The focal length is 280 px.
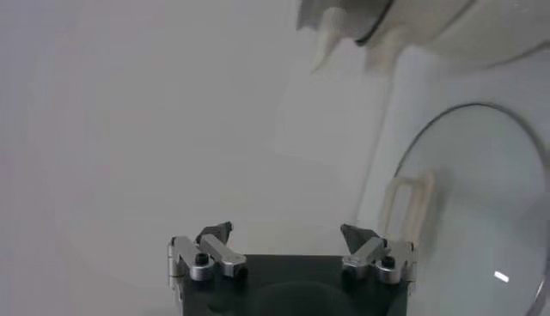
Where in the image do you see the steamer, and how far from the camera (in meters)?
[430, 26], 0.247 meters

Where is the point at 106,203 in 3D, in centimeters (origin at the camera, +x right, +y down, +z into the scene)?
(-38.5, 9.9, 63.9)

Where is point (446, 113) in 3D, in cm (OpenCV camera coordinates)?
(22.3, -6.0, 36.7)

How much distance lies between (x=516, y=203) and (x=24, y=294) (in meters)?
0.96

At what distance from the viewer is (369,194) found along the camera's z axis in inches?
22.58

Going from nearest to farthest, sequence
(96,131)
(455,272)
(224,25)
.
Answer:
(455,272) → (224,25) → (96,131)

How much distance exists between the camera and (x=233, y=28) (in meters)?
0.58

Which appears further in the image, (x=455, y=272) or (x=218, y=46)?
(x=218, y=46)

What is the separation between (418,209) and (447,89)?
175mm

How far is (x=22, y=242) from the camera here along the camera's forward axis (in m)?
0.66

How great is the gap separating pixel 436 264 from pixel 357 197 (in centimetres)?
30.2

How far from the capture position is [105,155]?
62.6 cm

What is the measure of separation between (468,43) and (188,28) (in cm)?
50.7

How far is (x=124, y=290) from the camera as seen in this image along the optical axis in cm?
66.4

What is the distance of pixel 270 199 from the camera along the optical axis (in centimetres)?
62.2

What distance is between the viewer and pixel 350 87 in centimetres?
58.7

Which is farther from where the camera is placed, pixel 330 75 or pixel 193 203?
pixel 193 203

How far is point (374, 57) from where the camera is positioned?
0.30 m

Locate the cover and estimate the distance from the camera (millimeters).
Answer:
[481,215], 268 millimeters
